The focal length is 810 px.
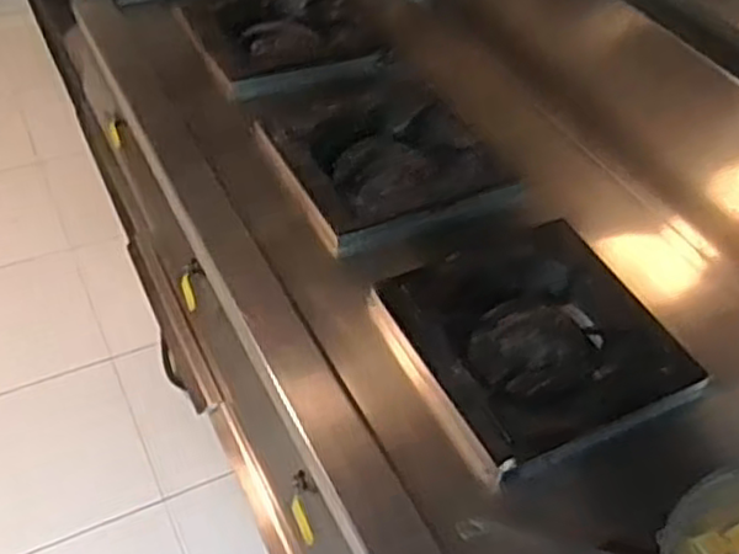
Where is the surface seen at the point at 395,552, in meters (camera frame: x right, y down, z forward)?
(0.025, 0.262, 0.774)

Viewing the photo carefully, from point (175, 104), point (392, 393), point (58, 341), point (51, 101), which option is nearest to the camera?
point (392, 393)

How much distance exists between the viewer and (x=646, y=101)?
1317 millimetres

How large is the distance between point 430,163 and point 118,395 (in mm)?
942

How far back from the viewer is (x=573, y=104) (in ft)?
4.90

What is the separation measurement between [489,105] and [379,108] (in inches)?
17.71

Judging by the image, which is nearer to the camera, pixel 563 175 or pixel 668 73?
pixel 668 73

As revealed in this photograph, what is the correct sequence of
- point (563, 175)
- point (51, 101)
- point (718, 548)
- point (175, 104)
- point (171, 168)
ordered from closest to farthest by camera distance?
point (718, 548), point (171, 168), point (175, 104), point (563, 175), point (51, 101)

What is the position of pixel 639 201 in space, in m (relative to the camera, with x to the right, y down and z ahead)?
(0.433, -0.121, 1.280)

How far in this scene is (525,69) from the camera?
1574 millimetres

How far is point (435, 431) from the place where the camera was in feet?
2.94

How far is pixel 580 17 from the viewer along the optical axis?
141.4 cm

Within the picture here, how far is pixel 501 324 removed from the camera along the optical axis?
39.86 inches

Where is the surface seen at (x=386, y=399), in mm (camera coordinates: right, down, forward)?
(19, 141, 933)

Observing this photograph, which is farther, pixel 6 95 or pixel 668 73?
pixel 6 95

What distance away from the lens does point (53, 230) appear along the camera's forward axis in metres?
2.12

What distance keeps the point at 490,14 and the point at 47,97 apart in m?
1.45

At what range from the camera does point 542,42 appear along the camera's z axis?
151.8 centimetres

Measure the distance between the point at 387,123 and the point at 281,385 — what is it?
0.54 metres

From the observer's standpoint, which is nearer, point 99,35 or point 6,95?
point 99,35

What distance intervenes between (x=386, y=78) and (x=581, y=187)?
389mm

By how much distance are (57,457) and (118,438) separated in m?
0.12

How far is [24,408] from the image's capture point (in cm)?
176.8
